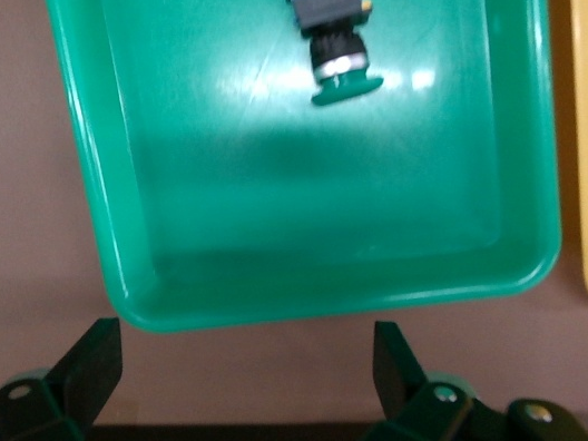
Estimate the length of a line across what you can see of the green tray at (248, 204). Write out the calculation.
Physical size: about 25.0 cm
Edge pixels: (72, 120), (550, 92)
Size in pixels = sqrt((550 - 72)^2 + (120 - 92)^2) = 479 px
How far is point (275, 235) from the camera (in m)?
0.260
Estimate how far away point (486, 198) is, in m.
0.248
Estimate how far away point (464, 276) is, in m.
0.237
